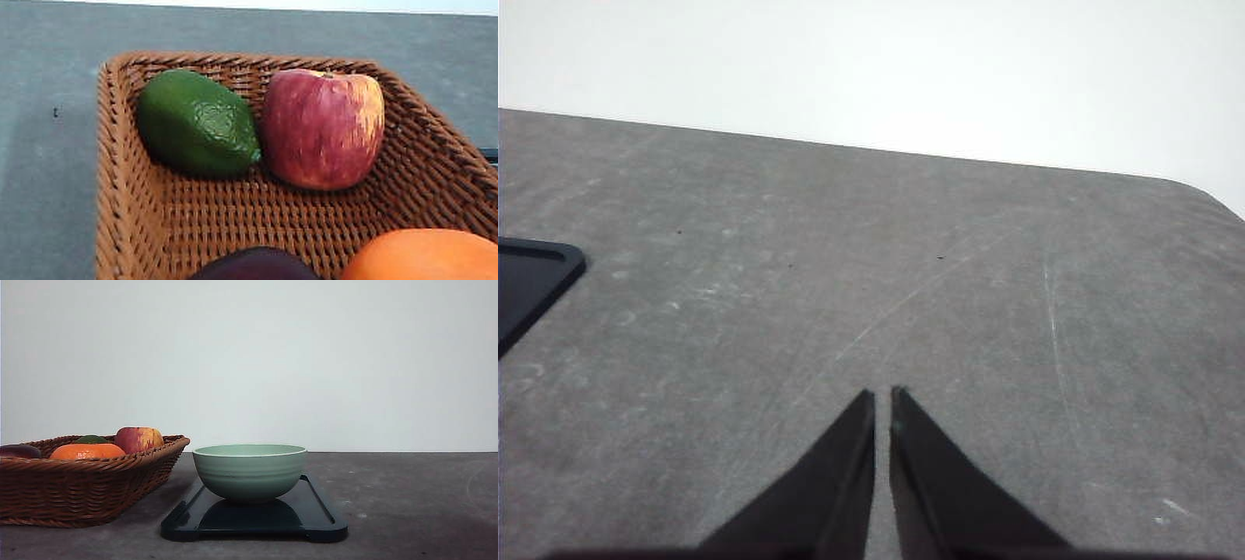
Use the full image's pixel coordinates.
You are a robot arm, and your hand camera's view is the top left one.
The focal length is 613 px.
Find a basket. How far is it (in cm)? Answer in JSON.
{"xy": [125, 196], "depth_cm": 26.3}
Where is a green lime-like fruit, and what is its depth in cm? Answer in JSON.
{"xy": [198, 125], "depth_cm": 35.1}
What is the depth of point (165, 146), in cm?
36.8
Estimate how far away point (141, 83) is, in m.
0.40
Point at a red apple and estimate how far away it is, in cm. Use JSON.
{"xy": [325, 128], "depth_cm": 33.7}
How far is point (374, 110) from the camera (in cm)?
34.5
